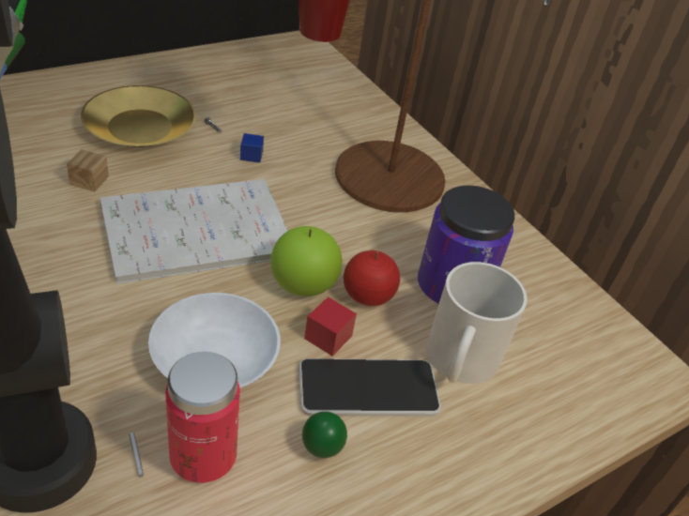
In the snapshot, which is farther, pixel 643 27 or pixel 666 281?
pixel 666 281

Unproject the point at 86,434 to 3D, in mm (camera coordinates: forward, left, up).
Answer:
(638, 224, -154)

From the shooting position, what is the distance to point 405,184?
1004 mm

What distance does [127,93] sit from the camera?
1074 millimetres

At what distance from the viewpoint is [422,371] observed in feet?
2.533

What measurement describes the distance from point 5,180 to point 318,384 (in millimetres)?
477

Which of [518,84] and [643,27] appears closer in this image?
[643,27]

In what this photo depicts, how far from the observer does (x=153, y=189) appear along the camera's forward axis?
0.950 metres

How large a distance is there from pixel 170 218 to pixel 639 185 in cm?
61.3

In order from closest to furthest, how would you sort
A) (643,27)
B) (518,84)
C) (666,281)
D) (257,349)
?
(257,349) < (643,27) < (666,281) < (518,84)

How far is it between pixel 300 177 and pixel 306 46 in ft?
1.269

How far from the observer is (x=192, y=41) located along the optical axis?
1.235 meters

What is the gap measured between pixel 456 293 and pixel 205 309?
0.272m

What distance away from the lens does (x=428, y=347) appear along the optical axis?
31.38 inches

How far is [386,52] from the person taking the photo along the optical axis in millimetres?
1381

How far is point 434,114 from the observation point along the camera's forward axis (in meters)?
1.310

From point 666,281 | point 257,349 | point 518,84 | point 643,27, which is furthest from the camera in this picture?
point 518,84

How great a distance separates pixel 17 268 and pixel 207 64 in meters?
0.845

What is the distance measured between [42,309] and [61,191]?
438 millimetres

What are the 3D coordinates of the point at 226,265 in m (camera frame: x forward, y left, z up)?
(0.861, 0.139, -0.009)

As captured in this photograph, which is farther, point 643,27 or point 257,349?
point 643,27

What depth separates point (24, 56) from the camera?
3.614 feet

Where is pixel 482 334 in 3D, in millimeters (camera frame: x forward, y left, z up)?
(726, -136, -76)
